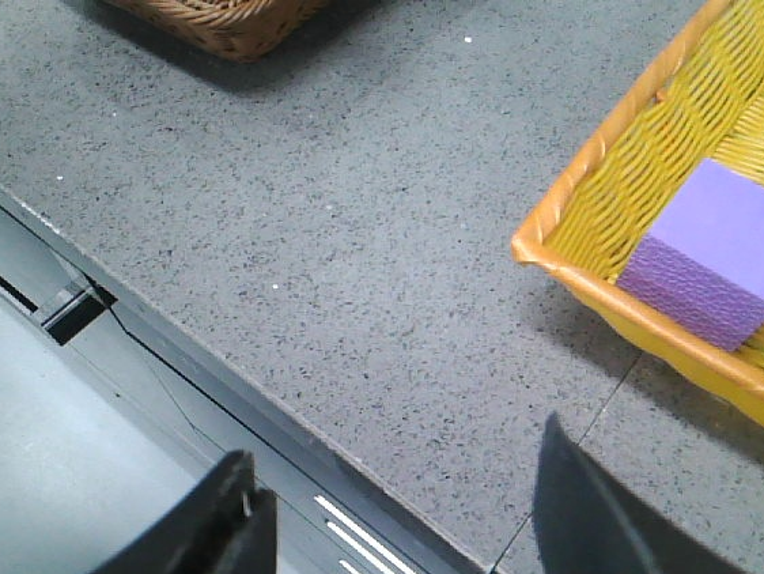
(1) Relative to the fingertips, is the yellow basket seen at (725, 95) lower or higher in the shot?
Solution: Higher.
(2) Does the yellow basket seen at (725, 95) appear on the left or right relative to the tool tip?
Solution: Right.
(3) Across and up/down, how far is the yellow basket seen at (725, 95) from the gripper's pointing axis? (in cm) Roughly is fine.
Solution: Right 20 cm; up 5 cm.
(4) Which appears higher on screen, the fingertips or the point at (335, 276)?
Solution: The point at (335, 276).
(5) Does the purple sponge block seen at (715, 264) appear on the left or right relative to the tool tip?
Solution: Right.
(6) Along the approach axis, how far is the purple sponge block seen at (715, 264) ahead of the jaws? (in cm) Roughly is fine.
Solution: 17 cm.
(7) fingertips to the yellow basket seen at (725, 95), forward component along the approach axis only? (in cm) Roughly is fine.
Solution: 33 cm.
